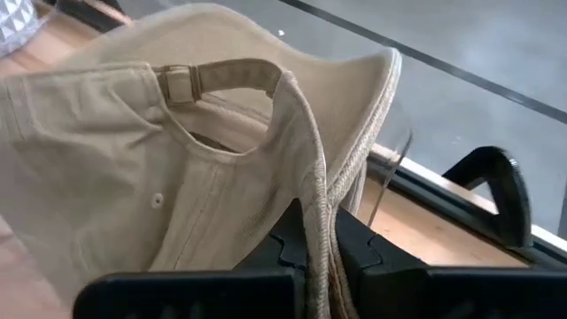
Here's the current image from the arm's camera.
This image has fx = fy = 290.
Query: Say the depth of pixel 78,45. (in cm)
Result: That's 37.4 cm.
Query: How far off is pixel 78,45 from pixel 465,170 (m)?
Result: It's about 0.490 m.
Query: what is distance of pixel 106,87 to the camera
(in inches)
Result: Its depth is about 5.7 in.
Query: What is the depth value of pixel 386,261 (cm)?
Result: Its depth is about 6.2 cm.
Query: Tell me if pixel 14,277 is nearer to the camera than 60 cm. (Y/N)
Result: Y
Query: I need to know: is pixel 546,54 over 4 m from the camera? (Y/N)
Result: N
